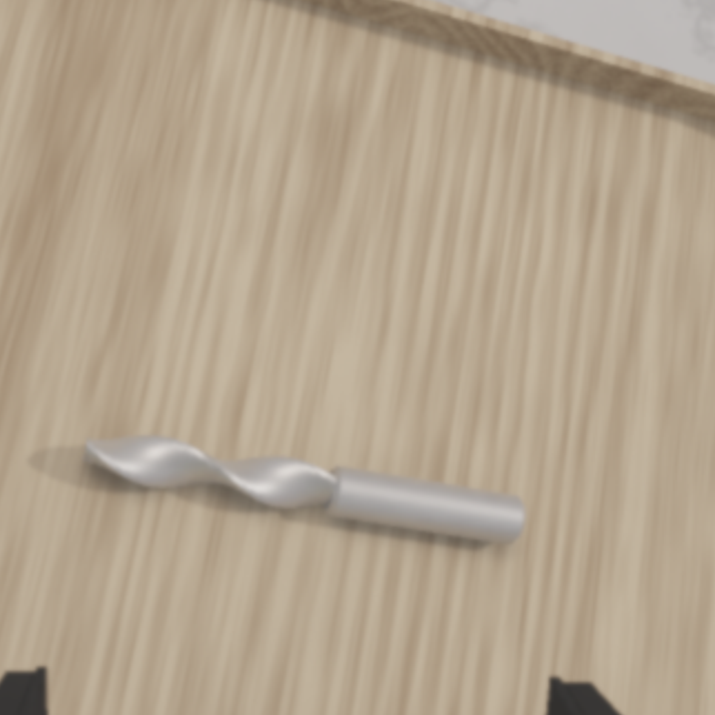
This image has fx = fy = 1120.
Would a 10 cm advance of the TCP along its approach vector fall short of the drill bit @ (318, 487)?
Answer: no
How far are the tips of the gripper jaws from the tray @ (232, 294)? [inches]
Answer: 3.6 in
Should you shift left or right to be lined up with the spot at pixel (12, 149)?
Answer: left
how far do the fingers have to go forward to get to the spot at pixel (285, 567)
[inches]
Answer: 2.3 in
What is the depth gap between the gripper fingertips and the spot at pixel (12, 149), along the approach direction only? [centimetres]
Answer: 8.5 cm
